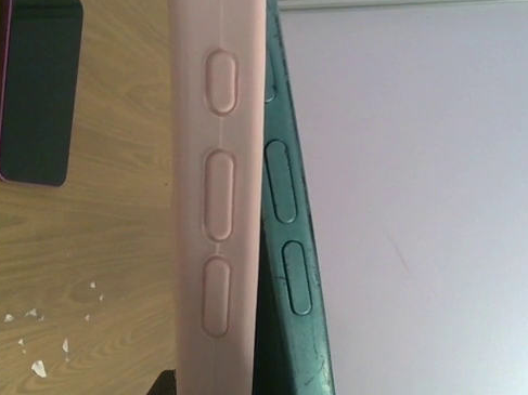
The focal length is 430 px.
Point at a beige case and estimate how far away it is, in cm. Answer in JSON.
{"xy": [217, 16], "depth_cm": 5.1}
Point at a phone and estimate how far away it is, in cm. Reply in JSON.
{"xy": [41, 14], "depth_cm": 29.1}
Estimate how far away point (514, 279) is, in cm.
64.8
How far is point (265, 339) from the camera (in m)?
0.072
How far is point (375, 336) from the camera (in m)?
0.718
